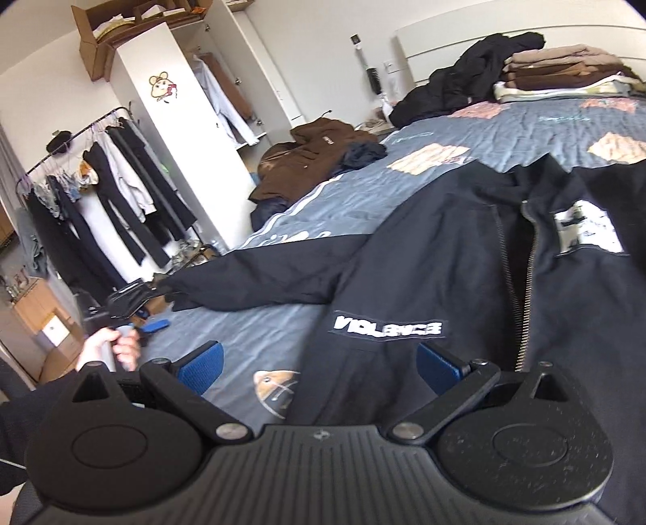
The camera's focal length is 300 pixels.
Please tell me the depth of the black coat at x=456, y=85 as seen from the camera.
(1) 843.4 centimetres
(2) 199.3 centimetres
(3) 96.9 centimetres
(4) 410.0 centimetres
3
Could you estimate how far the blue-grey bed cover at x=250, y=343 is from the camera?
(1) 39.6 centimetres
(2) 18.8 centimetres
1
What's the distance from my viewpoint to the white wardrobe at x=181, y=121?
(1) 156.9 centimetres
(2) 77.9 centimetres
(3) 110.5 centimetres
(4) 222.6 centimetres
1
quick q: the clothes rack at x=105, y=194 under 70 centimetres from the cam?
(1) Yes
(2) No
2
